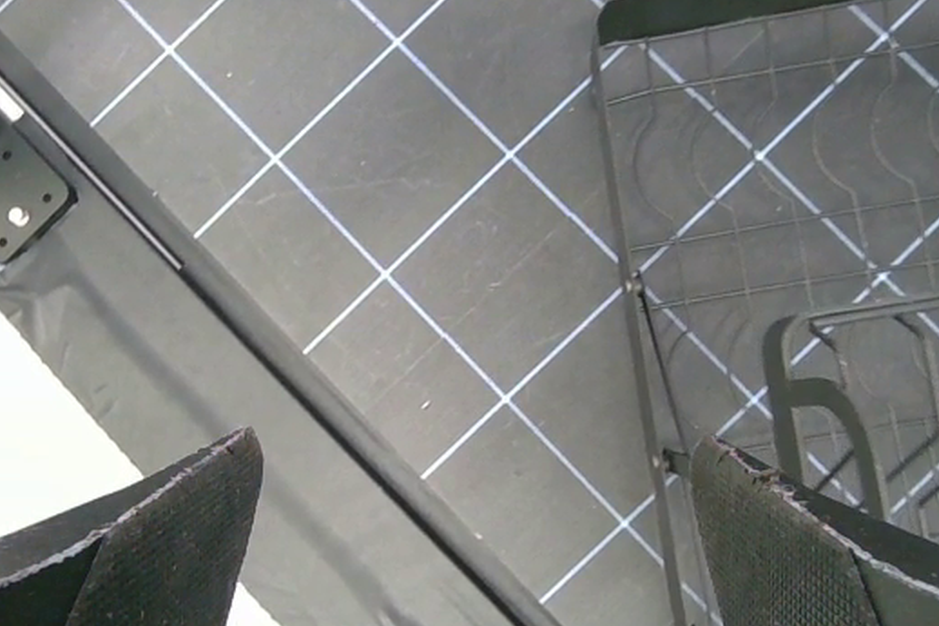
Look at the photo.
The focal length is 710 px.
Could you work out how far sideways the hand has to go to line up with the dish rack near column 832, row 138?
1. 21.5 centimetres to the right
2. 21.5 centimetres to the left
1
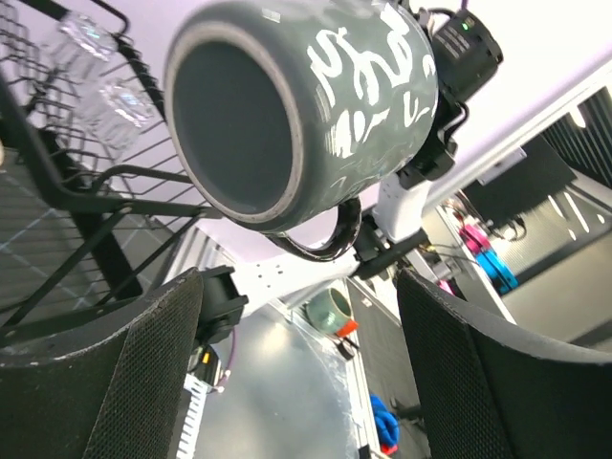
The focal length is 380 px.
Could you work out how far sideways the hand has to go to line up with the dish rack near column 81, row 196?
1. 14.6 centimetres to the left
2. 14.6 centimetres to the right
1
